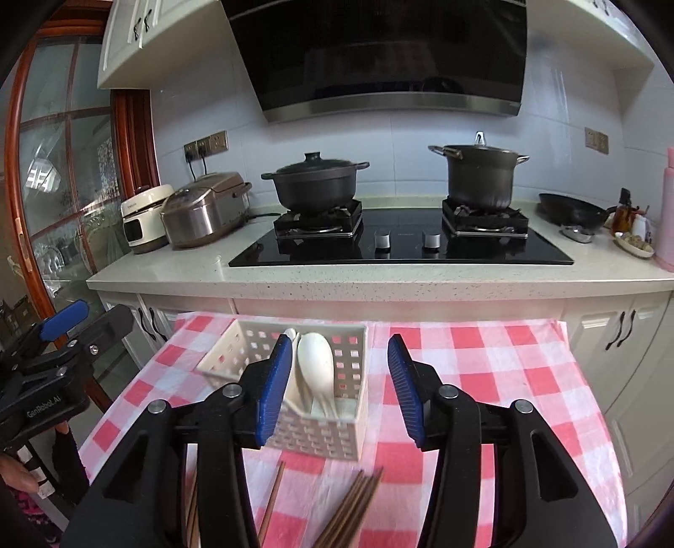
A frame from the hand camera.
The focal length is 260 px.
> I'm wondering whether the white ceramic spoon at 314,353 is less wide than 4.3 cm.
yes
> From the camera, how far is the red-and-white checked cloth at 501,362?
34.5 cm
> Please compare the beige perforated utensil basket at 249,341 and the white ceramic spoon at 314,353 and say which is nearer to the camera.
the white ceramic spoon
> Find the distance between the black hob at 408,229 and the camera.
65.7 cm
> Give an estimate of the distance between the black hob at 408,229 and the beige perforated utensil basket at 249,341.
51.2 cm
